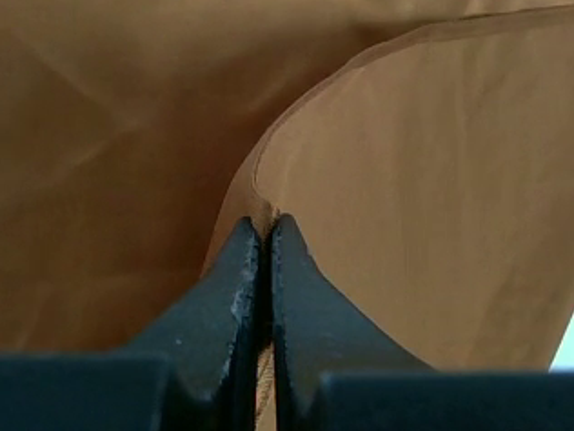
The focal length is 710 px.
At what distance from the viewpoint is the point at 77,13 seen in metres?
0.216

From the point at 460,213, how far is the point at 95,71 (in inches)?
6.96

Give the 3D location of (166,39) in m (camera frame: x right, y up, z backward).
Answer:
(-0.041, 0.059, -0.234)

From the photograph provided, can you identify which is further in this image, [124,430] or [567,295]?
[567,295]

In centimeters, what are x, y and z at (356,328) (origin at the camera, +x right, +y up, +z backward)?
(0.8, -1.4, -9.0)

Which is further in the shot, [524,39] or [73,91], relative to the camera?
[524,39]

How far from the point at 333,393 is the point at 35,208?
0.199m

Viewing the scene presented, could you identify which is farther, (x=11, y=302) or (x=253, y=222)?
(x=11, y=302)

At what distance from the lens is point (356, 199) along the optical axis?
0.927 feet

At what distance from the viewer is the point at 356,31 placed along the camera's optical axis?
0.280 metres

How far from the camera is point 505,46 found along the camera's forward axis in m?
0.324

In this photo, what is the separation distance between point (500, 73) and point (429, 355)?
13.1 centimetres

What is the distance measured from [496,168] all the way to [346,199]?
0.093 m

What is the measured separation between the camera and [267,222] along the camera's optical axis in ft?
0.451

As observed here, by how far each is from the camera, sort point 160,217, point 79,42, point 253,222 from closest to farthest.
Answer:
point 253,222, point 79,42, point 160,217

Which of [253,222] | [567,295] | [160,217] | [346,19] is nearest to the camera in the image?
[253,222]

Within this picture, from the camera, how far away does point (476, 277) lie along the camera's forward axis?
0.337 m

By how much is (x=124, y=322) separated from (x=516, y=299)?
204 mm

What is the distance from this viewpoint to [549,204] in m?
0.360

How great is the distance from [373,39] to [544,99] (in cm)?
10.8

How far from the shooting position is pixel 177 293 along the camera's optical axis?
0.251 meters

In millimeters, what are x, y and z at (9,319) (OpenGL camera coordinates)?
(-84, -31, -219)

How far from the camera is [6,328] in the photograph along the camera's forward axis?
8.60 inches
